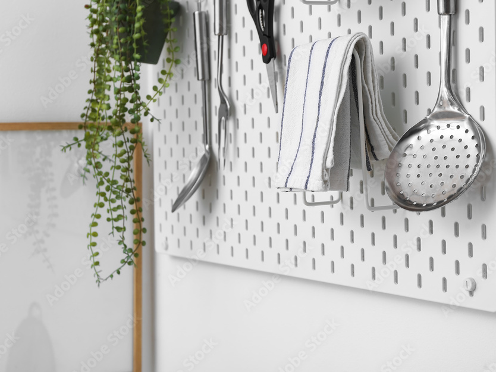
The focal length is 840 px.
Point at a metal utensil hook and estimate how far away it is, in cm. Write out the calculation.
Position in the image: (363, 152)
Opposite edges: (358, 55), (367, 209)
Span in pixels = √((367 − 358)² + (209 − 55)²) = 154 px
Physical span ≈ 17.8 cm
Depth = focal length × physical span ÷ span in pixels = 840 × 17.8 ÷ 154 = 97.1 cm
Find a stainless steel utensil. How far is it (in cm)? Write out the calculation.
Position in the image: (203, 78)
Opposite edges: (187, 200), (200, 0)
Span in pixels = √((200 − 187)² + (200 − 0)²) = 200 px
Physical span ≈ 29.8 cm
Depth = focal length × physical span ÷ span in pixels = 840 × 29.8 ÷ 200 = 125.2 cm
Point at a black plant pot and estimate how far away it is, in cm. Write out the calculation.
Position in the image: (154, 31)
Opposite edges: (144, 62), (163, 3)
Span in pixels = √((163 − 144)² + (62 − 3)²) = 62 px
Physical span ≈ 9.5 cm
Depth = focal length × physical span ÷ span in pixels = 840 × 9.5 ÷ 62 = 128.7 cm
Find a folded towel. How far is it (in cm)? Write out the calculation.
Position in the image: (329, 116)
Opposite edges: (316, 191), (344, 36)
Span in pixels = √((344 − 316)² + (191 − 36)²) = 158 px
Physical span ≈ 18.2 cm
Depth = focal length × physical span ÷ span in pixels = 840 × 18.2 ÷ 158 = 96.8 cm
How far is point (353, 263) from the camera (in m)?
1.053
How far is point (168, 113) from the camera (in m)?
1.345
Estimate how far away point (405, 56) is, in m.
0.992
